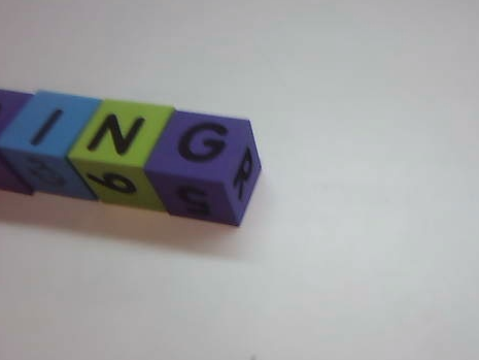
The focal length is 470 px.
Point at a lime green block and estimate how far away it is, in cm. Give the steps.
Location: (111, 151)
Opposite edges: (114, 202), (123, 101)
Span in pixels = √((123 − 114)² + (202 − 101)²) = 101 px
Physical span ≈ 6.7 cm
Depth = focal length × physical span ÷ span in pixels = 470 × 6.7 ÷ 101 = 31.2 cm
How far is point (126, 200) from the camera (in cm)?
31.4
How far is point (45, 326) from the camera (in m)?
0.277
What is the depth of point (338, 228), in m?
0.302
